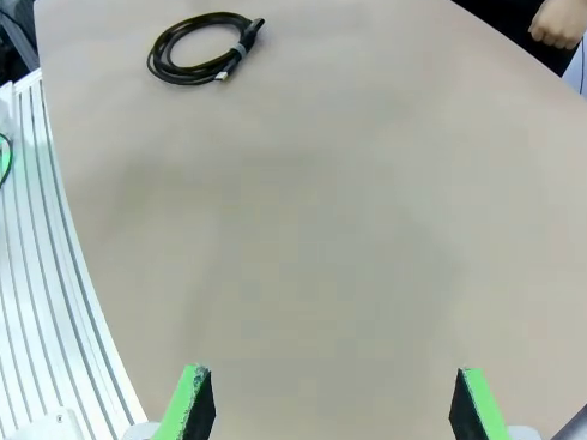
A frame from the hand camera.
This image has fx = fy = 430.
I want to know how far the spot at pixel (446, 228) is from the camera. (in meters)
Roughly 0.378 m.
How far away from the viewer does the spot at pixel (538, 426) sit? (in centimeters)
Roughly 27.5 cm.
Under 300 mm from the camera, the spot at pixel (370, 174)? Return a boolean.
False
